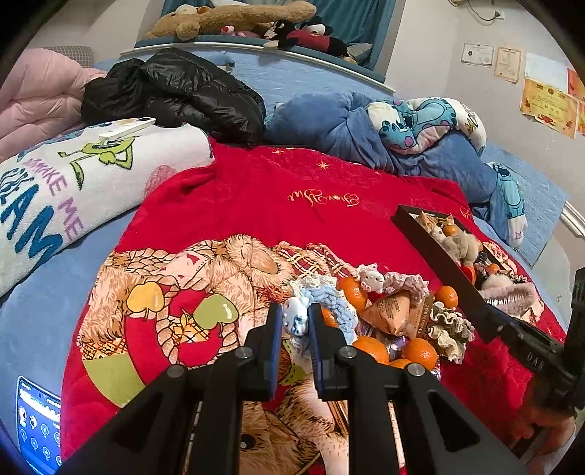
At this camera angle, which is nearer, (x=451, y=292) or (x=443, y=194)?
(x=451, y=292)

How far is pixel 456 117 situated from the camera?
21.21 inches

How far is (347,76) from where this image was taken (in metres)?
0.94

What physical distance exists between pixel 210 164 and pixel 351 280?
1.087 feet

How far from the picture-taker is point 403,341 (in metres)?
0.20

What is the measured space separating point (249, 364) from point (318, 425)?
10.4 cm

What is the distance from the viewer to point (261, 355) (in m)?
0.08

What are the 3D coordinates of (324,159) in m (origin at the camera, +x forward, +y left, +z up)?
(0.584, -0.088, 0.256)

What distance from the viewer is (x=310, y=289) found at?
0.13 metres

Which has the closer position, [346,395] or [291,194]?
[346,395]

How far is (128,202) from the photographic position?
9.81 inches

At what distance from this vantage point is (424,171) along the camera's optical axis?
0.69m

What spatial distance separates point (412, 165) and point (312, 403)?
833mm

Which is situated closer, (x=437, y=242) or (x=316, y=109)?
(x=437, y=242)

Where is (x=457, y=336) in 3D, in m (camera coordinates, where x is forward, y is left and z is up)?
(0.188, -0.183, -0.096)

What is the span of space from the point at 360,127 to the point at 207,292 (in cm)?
71.3

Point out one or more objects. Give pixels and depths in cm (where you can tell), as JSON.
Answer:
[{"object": "white printed blanket", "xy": [73, 183]}, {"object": "blue crochet scrunchie", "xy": [339, 306], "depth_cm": 12.9}, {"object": "black jacket", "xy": [175, 91], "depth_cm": 43.4}, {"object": "bunched blue duvet", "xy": [347, 124], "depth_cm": 65.5}, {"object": "red blanket", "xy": [256, 204], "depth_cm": 34.2}, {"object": "lit phone", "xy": [37, 427]}]

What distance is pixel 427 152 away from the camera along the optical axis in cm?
66.5
